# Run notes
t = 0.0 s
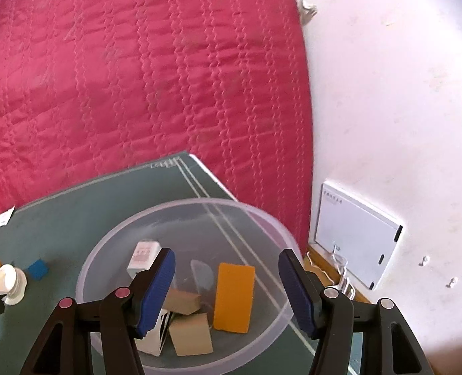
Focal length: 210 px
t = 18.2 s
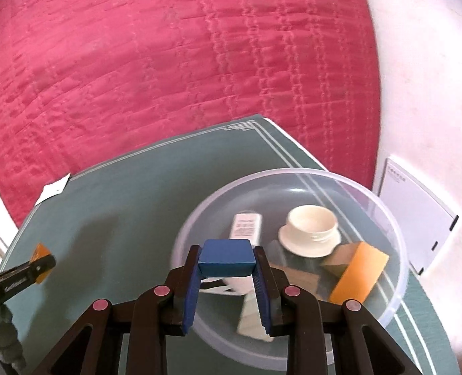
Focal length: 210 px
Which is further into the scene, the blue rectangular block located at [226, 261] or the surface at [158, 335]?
the blue rectangular block located at [226, 261]
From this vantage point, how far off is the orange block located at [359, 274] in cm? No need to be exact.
13 centimetres
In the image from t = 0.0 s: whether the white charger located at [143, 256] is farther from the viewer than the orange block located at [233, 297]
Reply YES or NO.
YES
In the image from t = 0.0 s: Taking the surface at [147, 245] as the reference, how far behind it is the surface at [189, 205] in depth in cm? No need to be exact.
6 centimetres
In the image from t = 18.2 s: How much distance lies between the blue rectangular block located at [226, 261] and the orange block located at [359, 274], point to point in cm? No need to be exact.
11 centimetres
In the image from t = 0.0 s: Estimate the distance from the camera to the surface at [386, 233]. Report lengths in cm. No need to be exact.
54 centimetres
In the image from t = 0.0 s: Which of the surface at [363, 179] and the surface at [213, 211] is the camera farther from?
the surface at [363, 179]
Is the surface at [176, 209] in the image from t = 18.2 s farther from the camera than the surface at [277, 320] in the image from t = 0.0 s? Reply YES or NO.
YES
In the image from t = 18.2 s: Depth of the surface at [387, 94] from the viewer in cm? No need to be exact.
55 centimetres
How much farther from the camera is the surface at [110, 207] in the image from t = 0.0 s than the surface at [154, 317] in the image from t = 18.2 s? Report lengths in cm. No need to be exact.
29 centimetres
